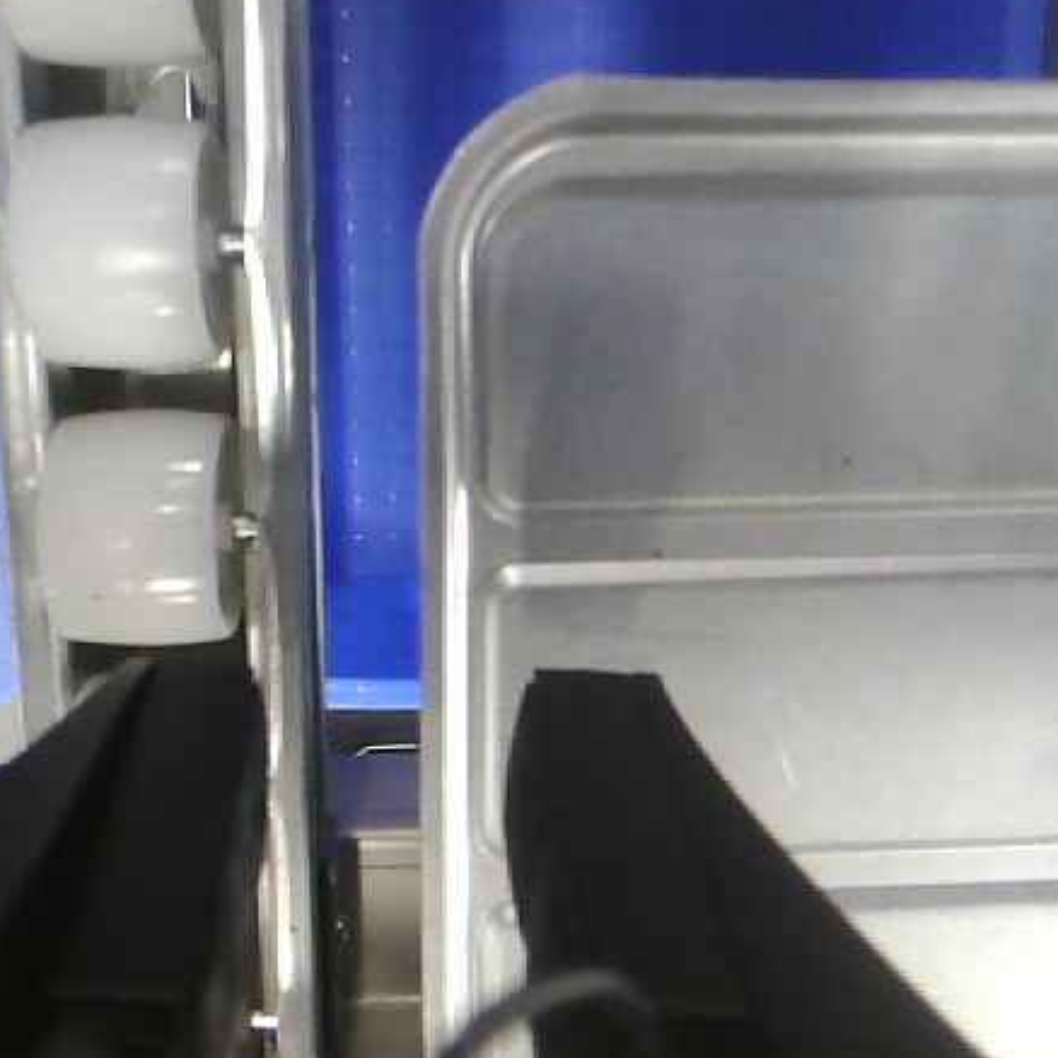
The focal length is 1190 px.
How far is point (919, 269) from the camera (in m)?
0.14
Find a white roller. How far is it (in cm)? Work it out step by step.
Pixel: (136, 513)
Edge pixels: (140, 411), (140, 643)
Size in pixels = 643 − 411 = 232 px
True size ≈ 3.0 cm
Distance from the camera = focal length × true size / size in pixels = 1190 × 3.0 / 232 = 15.4 cm
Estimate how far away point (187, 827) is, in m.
0.09
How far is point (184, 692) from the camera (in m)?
0.11
